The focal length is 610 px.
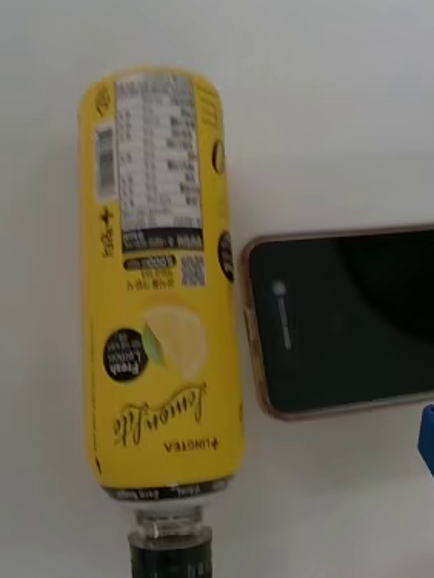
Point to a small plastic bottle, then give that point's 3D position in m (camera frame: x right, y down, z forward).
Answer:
(157,315), at (-0.022, 0.010, 0.220)

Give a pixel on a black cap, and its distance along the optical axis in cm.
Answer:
(170, 561), 22.2 cm

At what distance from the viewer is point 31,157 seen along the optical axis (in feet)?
0.930

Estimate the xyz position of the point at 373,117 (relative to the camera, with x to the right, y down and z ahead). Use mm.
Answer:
(87, -96, 333)

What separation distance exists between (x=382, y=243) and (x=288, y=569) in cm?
15.4

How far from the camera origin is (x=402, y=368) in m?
0.269

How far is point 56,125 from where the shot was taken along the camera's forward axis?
28.9 cm

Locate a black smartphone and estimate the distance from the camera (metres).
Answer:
(407, 314), 0.274 metres

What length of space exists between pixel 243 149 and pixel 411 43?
12.9cm

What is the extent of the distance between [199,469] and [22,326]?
10.7 centimetres

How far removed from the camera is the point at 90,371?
0.229m

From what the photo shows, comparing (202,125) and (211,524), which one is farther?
(211,524)

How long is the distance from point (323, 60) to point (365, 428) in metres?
0.199

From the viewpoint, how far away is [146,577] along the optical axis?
22.3cm

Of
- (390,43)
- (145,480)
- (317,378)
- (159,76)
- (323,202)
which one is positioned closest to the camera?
(145,480)

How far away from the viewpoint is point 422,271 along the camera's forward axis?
28.0 cm

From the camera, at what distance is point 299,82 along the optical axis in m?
0.326

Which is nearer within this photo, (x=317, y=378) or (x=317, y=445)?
(x=317, y=378)

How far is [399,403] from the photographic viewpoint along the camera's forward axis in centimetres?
26.6

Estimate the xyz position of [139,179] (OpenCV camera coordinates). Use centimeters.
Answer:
(-3.0, -4.2, 22.8)
